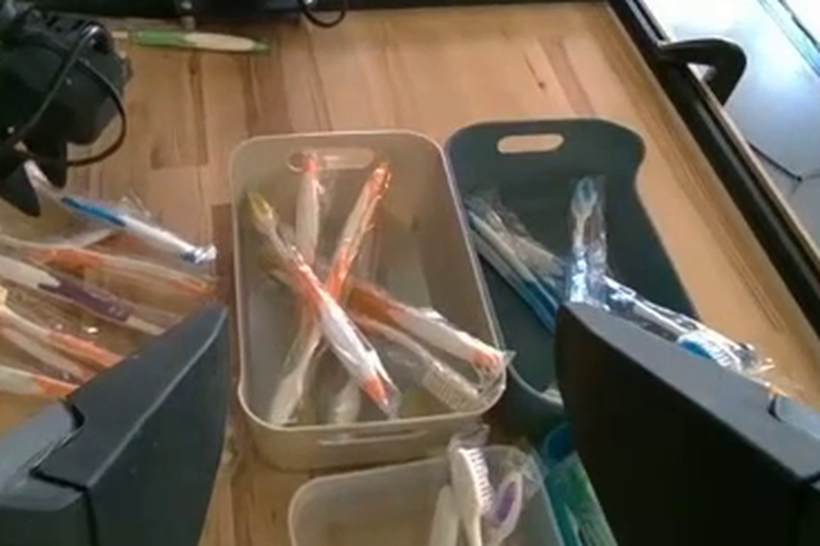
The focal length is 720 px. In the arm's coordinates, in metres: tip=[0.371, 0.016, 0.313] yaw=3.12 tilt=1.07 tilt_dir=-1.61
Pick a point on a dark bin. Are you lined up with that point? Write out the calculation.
Dark bin: pixel (589, 252)
Going straight down, the gripper lands: below the picture
Offset right in the picture ~ 0.155 m
Offset up in the picture ~ 0.217 m
Picture right, in the arm's axes = (cos(yaw), sin(yaw)) = (cos(3.12), sin(3.12)) = (-1.000, 0.022)
Picture up, in the arm's axes = (-sin(yaw), cos(yaw)) = (-0.022, -1.000)
Move = offset right * picture right + offset up * picture up = 0.155 * (-1.000, 0.022) + 0.217 * (-0.022, -1.000) = (-0.160, -0.214) m
Goal = tip + move = (0.371, 0.016) + (-0.160, -0.214) = (0.211, -0.198) m
Distance to move = sqrt((-0.160)**2 + (-0.214)**2) = 0.267 m
Lined up (within 0.02 m)? 0.267 >= 0.02, so no
